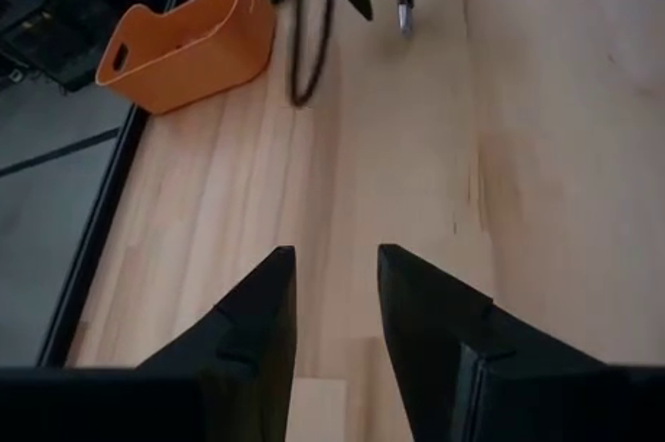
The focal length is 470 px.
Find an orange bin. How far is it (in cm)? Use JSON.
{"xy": [187, 52], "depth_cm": 47.2}
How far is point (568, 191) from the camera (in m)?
0.278
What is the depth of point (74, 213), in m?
2.203
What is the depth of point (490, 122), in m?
0.329
